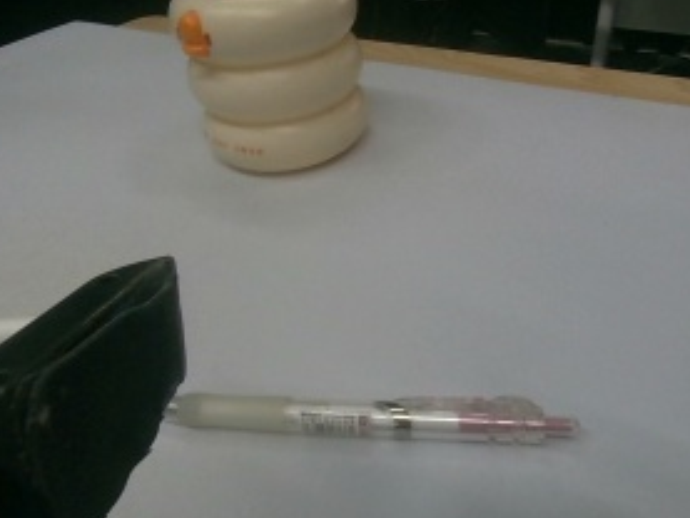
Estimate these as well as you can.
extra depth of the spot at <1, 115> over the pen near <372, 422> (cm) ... 26.5
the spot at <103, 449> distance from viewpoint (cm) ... 7.1
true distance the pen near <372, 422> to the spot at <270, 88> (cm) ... 18.5
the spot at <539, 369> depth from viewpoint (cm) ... 19.6
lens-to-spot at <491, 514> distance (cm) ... 16.0
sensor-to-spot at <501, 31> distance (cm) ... 185.8
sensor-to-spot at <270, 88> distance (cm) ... 28.6
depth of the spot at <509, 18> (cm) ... 181.1
